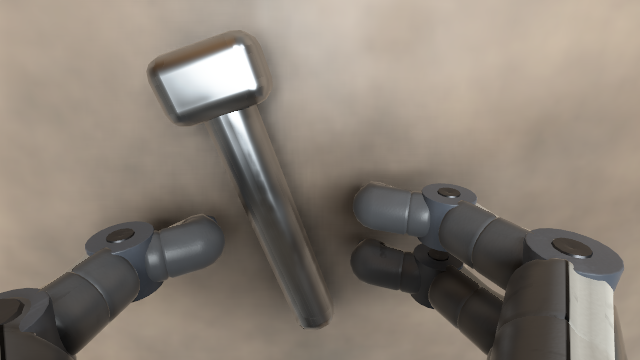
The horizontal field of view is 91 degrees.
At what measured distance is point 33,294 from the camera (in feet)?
0.238

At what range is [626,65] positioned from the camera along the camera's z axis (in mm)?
118

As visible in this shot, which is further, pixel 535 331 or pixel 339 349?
pixel 339 349

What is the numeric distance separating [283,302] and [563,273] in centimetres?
11.7

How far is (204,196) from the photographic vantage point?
0.417 feet

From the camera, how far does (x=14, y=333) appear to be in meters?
0.062

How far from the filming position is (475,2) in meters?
0.107

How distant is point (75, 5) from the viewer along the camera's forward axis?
0.328 feet

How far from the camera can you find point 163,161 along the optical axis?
0.121 m

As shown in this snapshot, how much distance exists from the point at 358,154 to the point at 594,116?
0.309 ft

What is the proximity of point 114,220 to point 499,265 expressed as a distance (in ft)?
0.451

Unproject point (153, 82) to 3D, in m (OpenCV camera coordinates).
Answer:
(-0.047, -0.028, 0.090)

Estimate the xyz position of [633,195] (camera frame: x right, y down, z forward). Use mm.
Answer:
(138, 7, 139)

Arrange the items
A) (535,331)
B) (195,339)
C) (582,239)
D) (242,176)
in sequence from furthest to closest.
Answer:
(195,339), (242,176), (582,239), (535,331)

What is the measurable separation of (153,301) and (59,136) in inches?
3.14

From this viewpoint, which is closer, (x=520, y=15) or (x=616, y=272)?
(x=616, y=272)

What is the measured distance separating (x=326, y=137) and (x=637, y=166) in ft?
0.437

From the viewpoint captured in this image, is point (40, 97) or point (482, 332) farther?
point (40, 97)

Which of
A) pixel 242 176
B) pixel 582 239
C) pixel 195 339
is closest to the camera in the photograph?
pixel 582 239

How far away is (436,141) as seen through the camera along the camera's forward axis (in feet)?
0.408

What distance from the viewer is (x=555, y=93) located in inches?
4.73

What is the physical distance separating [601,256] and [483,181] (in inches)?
2.69

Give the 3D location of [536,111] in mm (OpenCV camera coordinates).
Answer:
(84, -26, 122)
